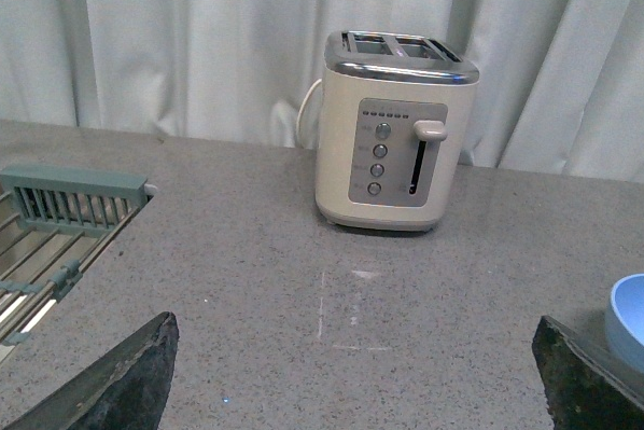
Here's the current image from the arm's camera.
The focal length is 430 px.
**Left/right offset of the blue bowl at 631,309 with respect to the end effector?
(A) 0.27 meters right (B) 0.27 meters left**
(A) 0.27 meters right

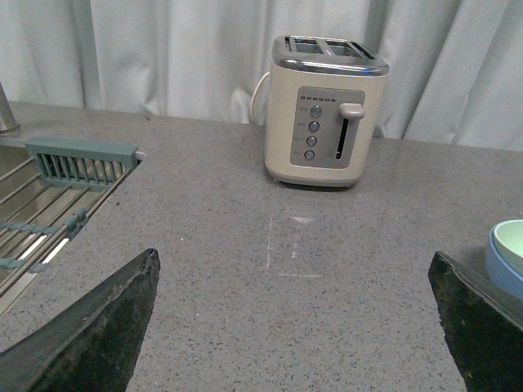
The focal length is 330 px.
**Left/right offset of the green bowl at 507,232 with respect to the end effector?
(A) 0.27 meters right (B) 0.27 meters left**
(A) 0.27 meters right

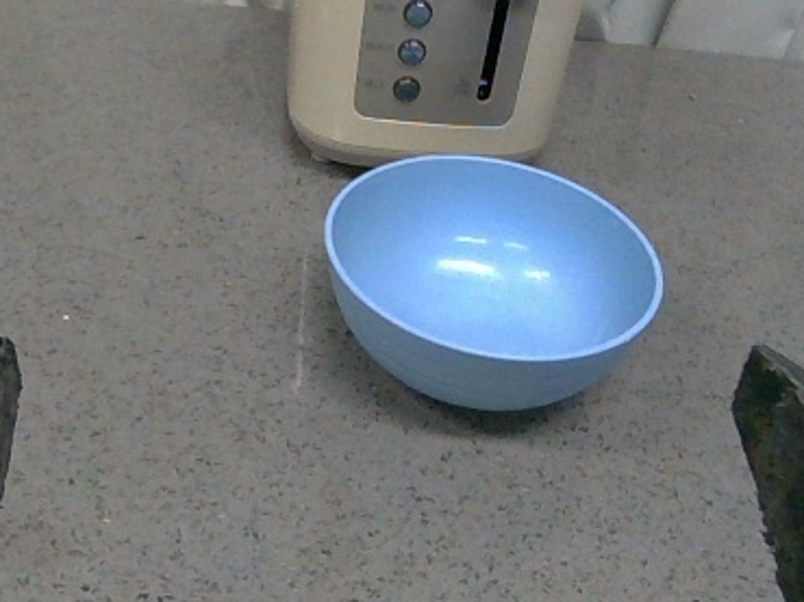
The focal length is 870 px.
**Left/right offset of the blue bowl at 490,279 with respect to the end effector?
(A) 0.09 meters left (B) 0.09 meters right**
(B) 0.09 meters right

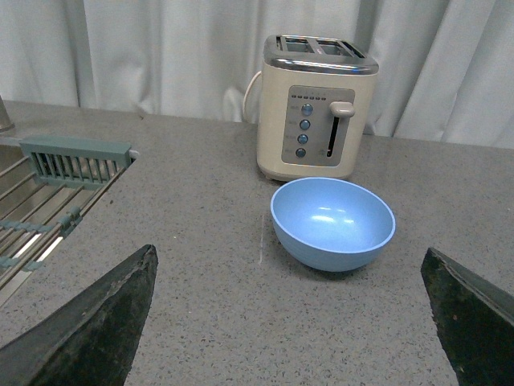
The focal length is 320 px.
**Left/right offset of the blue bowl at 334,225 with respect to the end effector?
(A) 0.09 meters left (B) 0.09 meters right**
(B) 0.09 meters right

